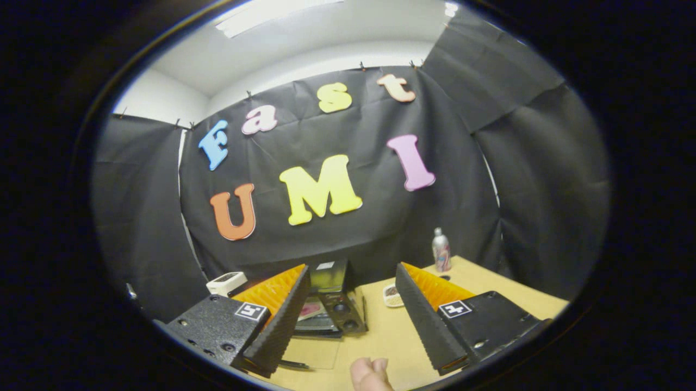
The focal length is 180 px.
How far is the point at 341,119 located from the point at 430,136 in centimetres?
44.6

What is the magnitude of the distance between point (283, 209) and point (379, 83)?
0.92 m

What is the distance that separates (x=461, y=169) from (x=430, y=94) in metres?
0.52

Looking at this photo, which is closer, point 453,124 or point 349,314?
point 349,314

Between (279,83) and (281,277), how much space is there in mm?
1269

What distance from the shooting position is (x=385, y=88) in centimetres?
76.1

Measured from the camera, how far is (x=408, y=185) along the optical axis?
728 millimetres

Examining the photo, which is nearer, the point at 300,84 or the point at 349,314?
the point at 349,314

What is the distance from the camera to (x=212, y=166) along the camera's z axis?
0.71 m

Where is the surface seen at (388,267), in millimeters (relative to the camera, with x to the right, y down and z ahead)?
(180, 352, 729)

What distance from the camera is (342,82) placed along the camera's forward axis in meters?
0.79

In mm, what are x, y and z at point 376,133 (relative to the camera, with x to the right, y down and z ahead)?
(124, -342, 746)

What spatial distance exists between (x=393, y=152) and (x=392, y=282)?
0.63 metres

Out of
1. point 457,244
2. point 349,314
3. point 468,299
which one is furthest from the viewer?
point 457,244

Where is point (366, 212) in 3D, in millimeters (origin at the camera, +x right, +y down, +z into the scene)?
(75, 61, 740)

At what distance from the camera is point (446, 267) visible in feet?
1.82

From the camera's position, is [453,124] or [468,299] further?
[453,124]

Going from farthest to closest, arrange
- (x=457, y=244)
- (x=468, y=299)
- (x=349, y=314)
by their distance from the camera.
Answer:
(x=457, y=244) → (x=349, y=314) → (x=468, y=299)

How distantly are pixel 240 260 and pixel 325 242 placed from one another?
46.3cm

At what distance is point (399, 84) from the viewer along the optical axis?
0.75m

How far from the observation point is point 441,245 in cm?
55.3

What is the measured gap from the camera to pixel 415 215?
2.377 ft

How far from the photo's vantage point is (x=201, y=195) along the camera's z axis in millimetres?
665
